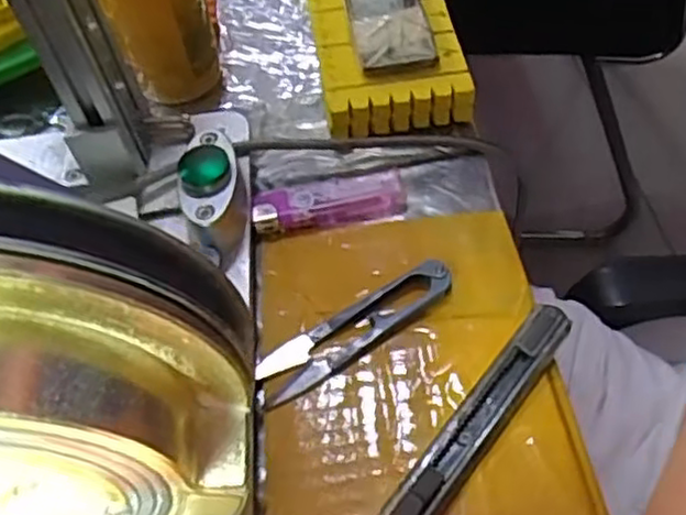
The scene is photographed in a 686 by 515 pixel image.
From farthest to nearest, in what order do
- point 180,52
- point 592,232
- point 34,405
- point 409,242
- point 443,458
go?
point 592,232
point 180,52
point 409,242
point 443,458
point 34,405

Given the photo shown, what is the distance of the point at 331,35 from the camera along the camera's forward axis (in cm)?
44.2

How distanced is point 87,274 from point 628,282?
1.347ft

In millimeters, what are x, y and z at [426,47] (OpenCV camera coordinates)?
(46, -117, 413)

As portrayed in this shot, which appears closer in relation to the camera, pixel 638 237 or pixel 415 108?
pixel 415 108

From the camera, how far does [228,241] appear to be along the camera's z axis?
0.358 meters

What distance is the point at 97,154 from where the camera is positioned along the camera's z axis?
365 mm

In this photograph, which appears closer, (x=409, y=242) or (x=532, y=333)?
(x=532, y=333)

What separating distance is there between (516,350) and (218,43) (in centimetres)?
28.4

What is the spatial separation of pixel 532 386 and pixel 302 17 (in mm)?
293

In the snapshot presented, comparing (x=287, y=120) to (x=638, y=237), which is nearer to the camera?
(x=287, y=120)

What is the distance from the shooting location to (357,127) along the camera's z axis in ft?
1.369

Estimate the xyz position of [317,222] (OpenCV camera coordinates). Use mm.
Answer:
(-13, -18, 385)

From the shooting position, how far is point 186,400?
0.601 feet

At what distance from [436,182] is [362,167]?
42 mm

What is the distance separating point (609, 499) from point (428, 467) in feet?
0.458

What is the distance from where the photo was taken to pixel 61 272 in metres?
0.142

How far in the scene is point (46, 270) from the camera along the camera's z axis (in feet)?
0.463

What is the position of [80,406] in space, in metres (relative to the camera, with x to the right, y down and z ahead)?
(-0.053, 0.030, 0.162)

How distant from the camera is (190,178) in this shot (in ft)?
1.149

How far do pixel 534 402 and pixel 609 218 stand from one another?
1.028 metres

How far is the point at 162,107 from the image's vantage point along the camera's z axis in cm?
45.9

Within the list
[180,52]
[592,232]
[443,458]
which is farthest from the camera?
[592,232]
